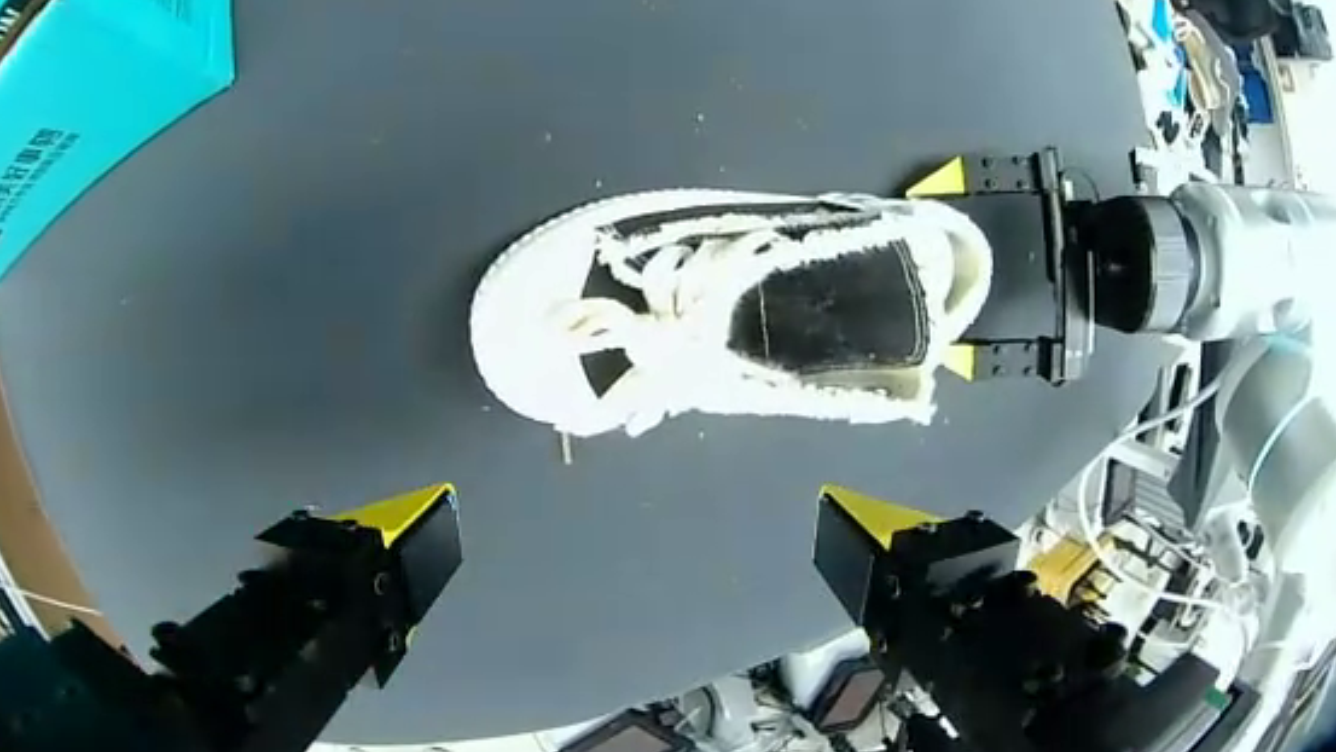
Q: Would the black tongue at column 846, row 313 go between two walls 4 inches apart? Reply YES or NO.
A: YES
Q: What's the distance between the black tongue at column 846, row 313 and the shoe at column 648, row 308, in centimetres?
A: 7.2 centimetres
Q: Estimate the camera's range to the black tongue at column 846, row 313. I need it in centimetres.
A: 17.1 centimetres
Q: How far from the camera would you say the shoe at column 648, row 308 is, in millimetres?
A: 189 millimetres
